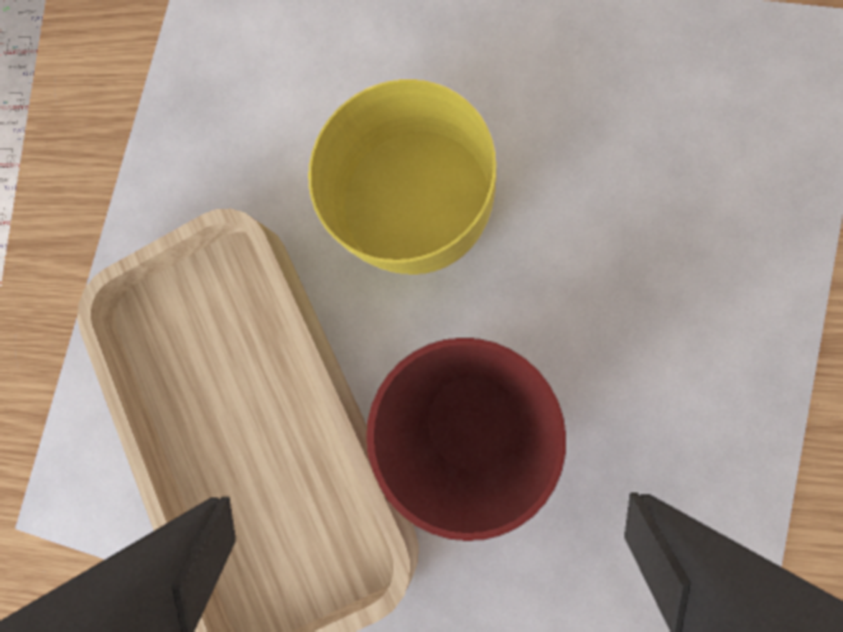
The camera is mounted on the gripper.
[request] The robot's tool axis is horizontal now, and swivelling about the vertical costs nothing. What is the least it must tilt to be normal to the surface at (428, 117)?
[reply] 6 deg
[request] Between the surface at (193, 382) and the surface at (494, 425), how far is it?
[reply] 170 mm
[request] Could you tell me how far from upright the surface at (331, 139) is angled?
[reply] 1 deg
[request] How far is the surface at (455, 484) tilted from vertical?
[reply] 9 deg
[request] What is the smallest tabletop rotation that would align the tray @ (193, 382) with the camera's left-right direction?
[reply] 64 deg
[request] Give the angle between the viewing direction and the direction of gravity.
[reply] 11 deg
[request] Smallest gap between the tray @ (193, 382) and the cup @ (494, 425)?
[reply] 22 mm
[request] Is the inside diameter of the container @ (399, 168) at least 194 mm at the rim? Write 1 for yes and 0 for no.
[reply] 0
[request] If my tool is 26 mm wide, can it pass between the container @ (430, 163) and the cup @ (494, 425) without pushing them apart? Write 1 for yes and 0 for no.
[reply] 1
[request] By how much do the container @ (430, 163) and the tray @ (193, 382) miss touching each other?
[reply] 34 mm
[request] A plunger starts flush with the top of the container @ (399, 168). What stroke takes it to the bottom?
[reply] 47 mm
